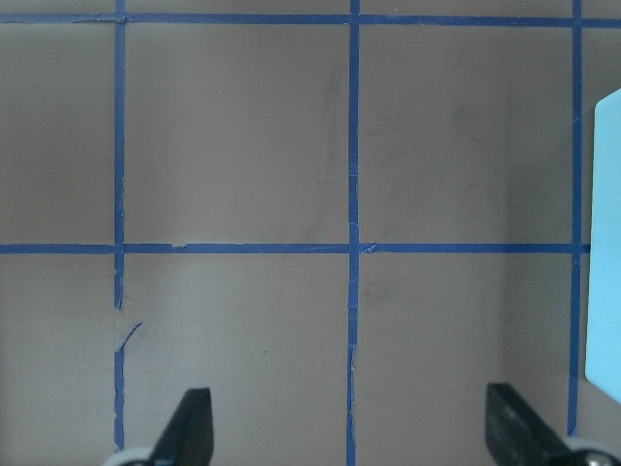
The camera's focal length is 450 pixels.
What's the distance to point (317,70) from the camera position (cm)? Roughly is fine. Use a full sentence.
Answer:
The camera is separated from point (317,70) by 47 cm.
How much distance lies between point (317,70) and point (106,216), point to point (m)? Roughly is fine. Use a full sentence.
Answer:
The distance from point (317,70) to point (106,216) is 0.27 m.
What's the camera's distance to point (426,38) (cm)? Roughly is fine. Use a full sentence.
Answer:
The distance from the camera to point (426,38) is 47 cm.
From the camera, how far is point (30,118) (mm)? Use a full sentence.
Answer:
The range from the camera to point (30,118) is 465 mm.
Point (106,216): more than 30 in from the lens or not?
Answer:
No.
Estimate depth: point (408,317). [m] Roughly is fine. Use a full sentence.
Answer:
The range from the camera to point (408,317) is 0.48 m.
